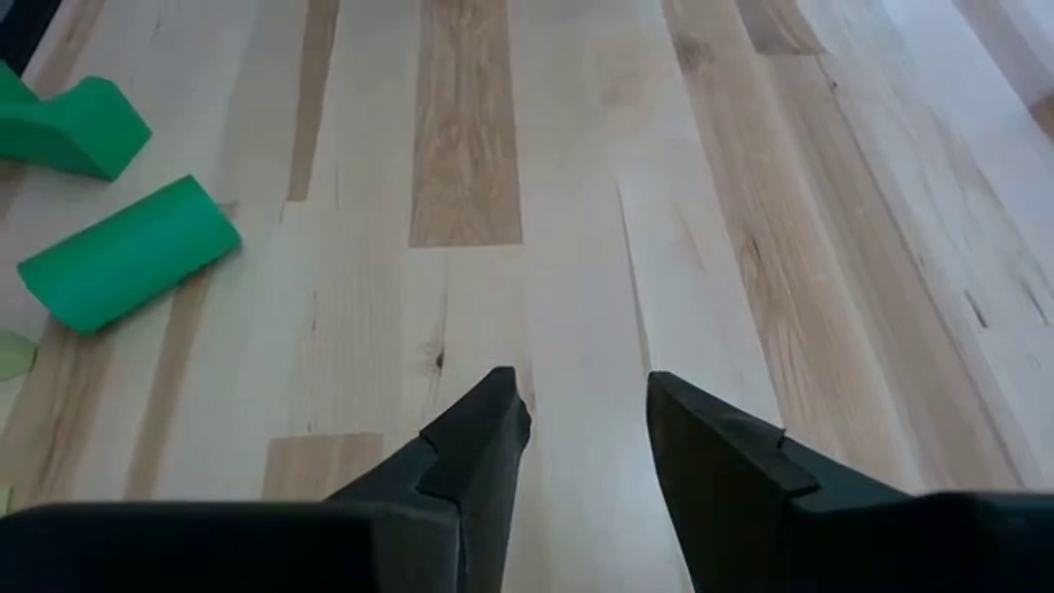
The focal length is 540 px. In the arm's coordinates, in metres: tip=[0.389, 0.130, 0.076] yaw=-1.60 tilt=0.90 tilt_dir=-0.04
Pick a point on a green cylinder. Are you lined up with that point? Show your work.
Green cylinder: at (129, 252)
Going straight down, the gripper lands at: (564, 479)
Gap right in the image ≈ -0.148 m
Gap up in the image ≈ 0.067 m
Image right, in the arm's axes = (cos(yaw), sin(yaw)) = (cos(-1.60), sin(-1.60)) = (-0.029, -1.000)
Image up, in the arm's axes = (-sin(yaw), cos(yaw)) = (1.000, -0.029)
Move = gap right × image right + gap up × image up = -0.148 × (-0.029, -1.000) + 0.067 × (1.000, -0.029) = (0.071, 0.146) m
Target = tip + move = (0.389, 0.130) + (0.071, 0.146) = (0.460, 0.276) m
Distance to move = √(0.071² + 0.146²) = 0.162 m
Lined up (within 0.02 m)? 0.162 ≥ 0.02, so no
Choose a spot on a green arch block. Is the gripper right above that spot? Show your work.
Green arch block: at (76, 121)
Going straight down, the gripper lands at: (564, 479)
Gap right in the image ≈ -0.187 m
Gap up in the image ≈ 0.123 m
Image right, in the arm's axes = (cos(yaw), sin(yaw)) = (cos(-1.60), sin(-1.60)) = (-0.029, -1.000)
Image up, in the arm's axes = (-sin(yaw), cos(yaw)) = (1.000, -0.029)
Move = gap right × image right + gap up × image up = -0.187 × (-0.029, -1.000) + 0.123 × (1.000, -0.029) = (0.128, 0.183) m
Target = tip + move = (0.389, 0.130) + (0.128, 0.183) = (0.517, 0.313) m
Distance to move = √(0.128² + 0.183²) = 0.223 m
Lined up (within 0.02 m)? 0.223 ≥ 0.02, so no
